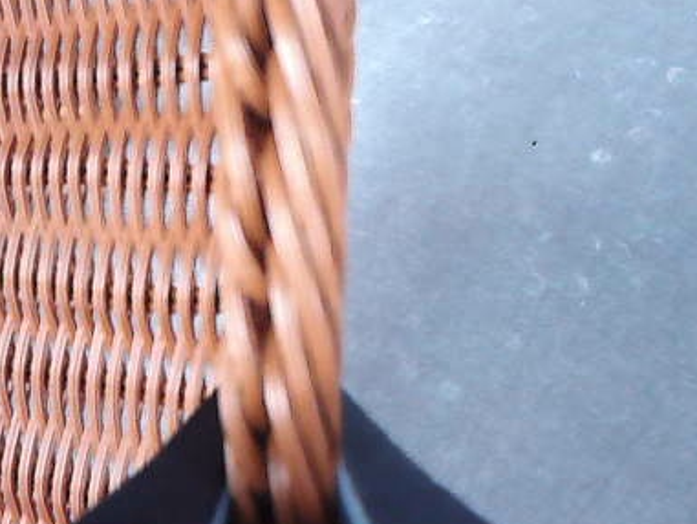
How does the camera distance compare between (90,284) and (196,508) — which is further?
(90,284)

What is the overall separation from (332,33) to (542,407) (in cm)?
39.4

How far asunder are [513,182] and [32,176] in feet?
1.21

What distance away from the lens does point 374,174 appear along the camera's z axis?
1.704 ft

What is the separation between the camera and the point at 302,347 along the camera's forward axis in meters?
0.09

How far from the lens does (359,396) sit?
18.04 inches

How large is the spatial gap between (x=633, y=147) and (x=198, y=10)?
411 millimetres

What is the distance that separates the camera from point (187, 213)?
171 mm

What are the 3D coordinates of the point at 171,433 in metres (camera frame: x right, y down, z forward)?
(-0.037, 0.036, 0.172)

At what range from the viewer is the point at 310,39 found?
8.7 centimetres

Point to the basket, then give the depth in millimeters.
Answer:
(39, 211), 191 millimeters

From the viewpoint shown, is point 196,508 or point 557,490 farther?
point 557,490

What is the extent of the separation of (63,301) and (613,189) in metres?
0.40

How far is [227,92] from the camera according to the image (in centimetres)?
9.2

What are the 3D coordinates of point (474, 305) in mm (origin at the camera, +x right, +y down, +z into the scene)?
(72, 24, 480)

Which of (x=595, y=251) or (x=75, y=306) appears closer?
(x=75, y=306)

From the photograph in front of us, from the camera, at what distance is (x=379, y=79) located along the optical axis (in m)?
0.55

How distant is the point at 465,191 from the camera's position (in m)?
0.51
